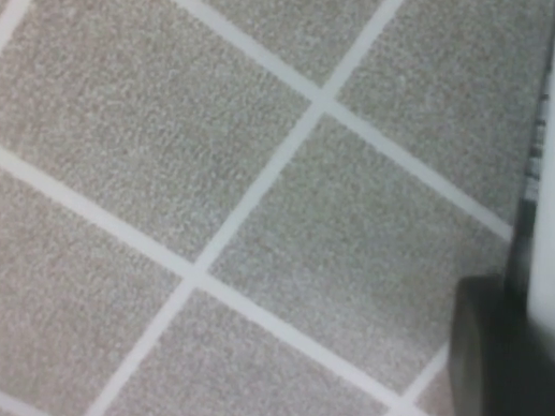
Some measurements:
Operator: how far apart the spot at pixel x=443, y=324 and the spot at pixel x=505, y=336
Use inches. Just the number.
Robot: 1.4
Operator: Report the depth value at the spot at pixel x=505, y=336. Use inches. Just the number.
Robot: 3.5
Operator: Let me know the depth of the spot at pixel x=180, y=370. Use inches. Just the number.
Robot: 5.0
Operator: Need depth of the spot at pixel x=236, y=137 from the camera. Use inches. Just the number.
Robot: 4.5
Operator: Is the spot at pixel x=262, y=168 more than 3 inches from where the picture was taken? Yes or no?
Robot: Yes
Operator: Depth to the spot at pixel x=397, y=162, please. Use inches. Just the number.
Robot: 4.6
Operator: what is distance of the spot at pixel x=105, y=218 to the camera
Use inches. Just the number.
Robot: 4.6
